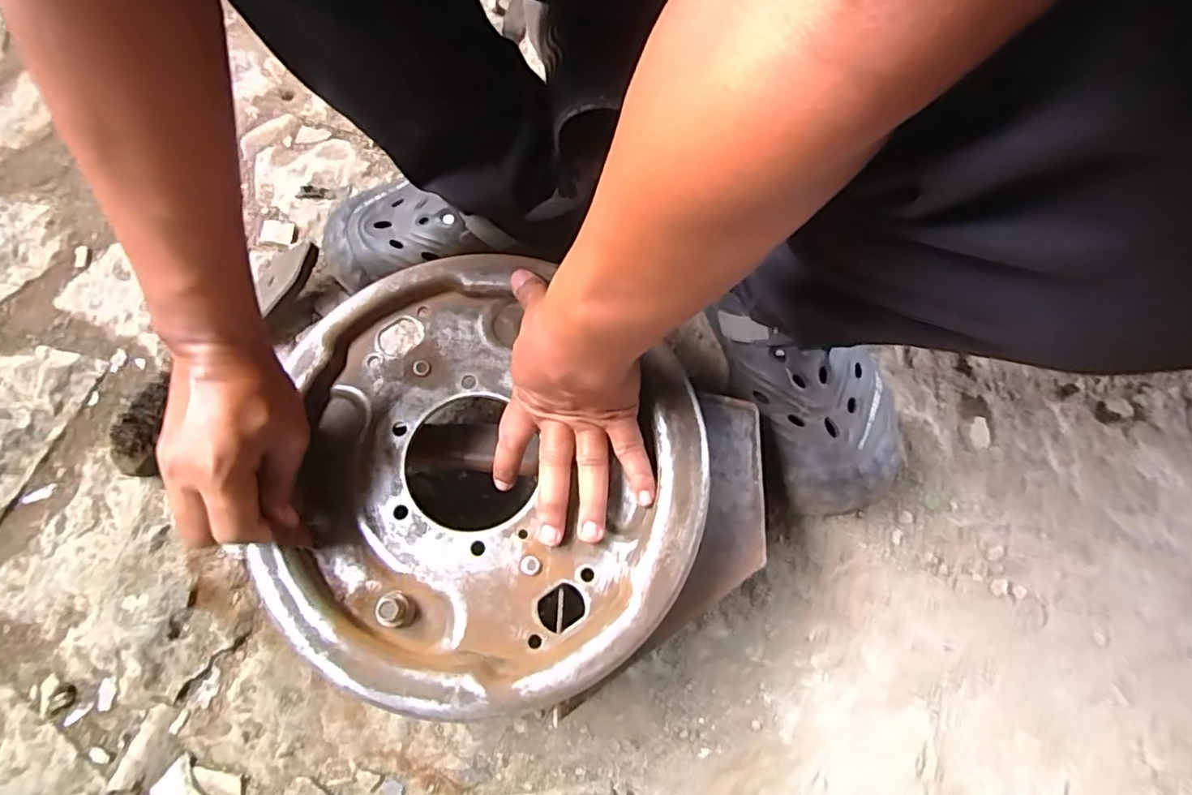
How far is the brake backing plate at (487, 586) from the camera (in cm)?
39.4
